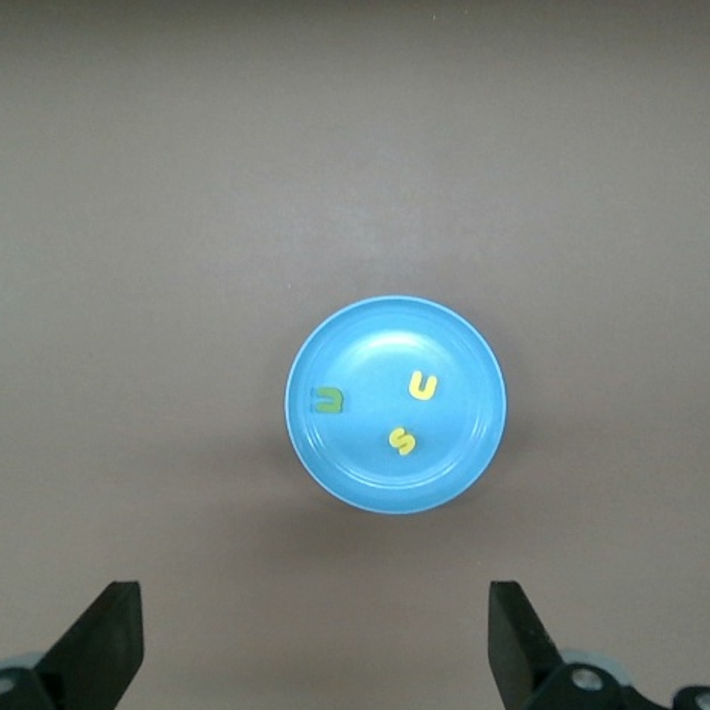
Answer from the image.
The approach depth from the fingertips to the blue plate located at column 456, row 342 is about 37.9 centimeters.
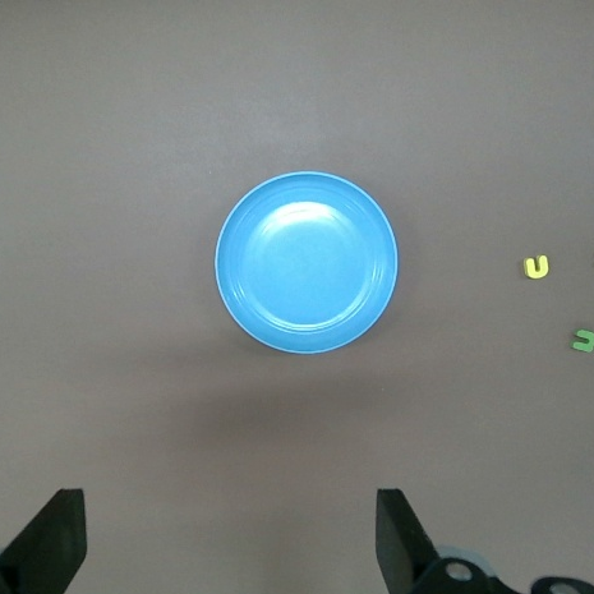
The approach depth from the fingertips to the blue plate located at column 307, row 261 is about 39.9 centimeters.
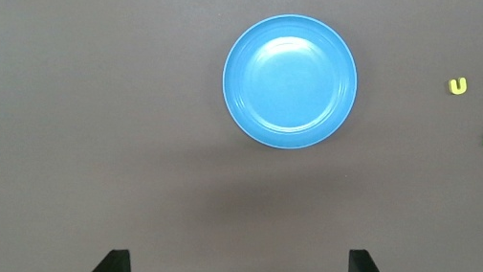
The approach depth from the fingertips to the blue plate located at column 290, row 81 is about 40.8 centimeters.
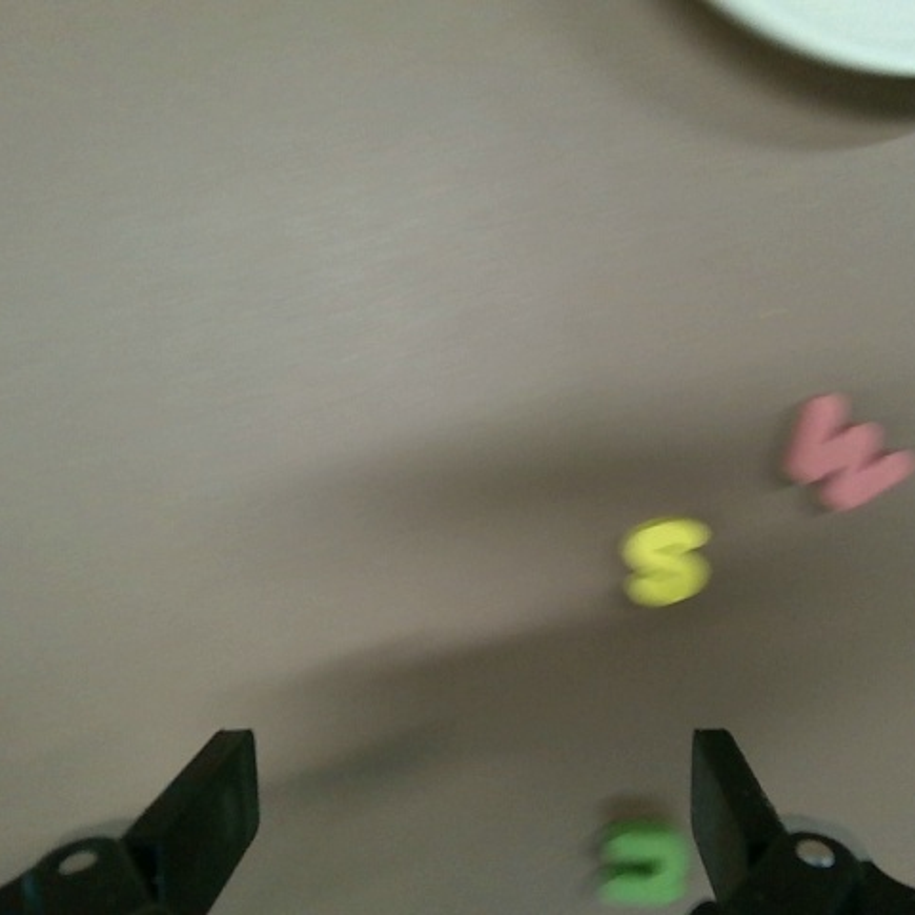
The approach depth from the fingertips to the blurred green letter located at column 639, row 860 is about 6.3 centimeters.
